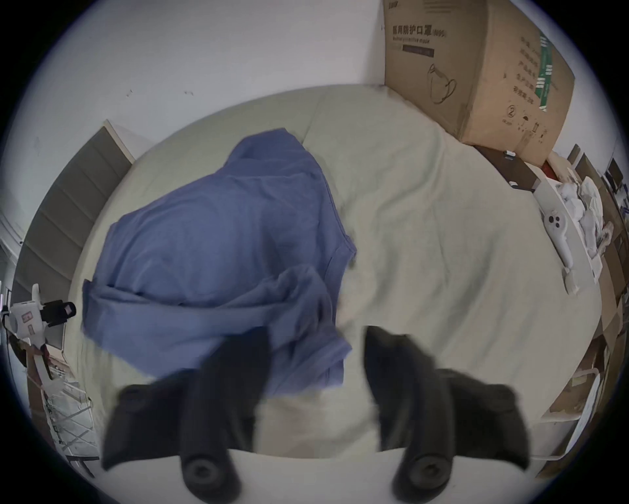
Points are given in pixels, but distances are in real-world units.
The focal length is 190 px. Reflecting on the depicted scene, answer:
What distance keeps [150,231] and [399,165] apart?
49.9 centimetres

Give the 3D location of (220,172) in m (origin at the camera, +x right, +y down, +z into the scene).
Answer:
(-0.184, -0.155, 0.313)

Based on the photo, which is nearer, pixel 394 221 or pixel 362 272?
pixel 362 272

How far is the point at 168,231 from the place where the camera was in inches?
10.82

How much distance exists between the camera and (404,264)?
19.3 cm

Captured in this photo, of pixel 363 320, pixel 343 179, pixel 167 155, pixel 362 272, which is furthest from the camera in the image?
pixel 167 155

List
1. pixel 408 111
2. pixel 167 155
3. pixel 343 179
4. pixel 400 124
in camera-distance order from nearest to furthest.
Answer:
pixel 343 179, pixel 400 124, pixel 408 111, pixel 167 155

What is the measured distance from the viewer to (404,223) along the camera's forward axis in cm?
21.9

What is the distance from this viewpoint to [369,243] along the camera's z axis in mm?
212

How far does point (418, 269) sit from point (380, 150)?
0.237 meters

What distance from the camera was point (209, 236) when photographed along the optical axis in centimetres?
25.0

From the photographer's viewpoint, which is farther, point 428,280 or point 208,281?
point 208,281

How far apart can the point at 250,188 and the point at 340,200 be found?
14.3 centimetres

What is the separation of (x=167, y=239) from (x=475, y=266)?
477 millimetres

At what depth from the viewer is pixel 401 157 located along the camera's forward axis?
283 mm

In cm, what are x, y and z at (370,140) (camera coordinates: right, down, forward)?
(11.2, -22.3, 31.9)

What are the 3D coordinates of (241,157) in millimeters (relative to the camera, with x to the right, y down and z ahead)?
(-139, -181, 311)

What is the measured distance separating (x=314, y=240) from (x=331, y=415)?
0.625 feet

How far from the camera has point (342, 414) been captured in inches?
5.10

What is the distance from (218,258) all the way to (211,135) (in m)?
0.503

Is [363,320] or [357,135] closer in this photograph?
[363,320]

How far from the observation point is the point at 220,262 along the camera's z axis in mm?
226

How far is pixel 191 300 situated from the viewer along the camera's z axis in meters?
0.203
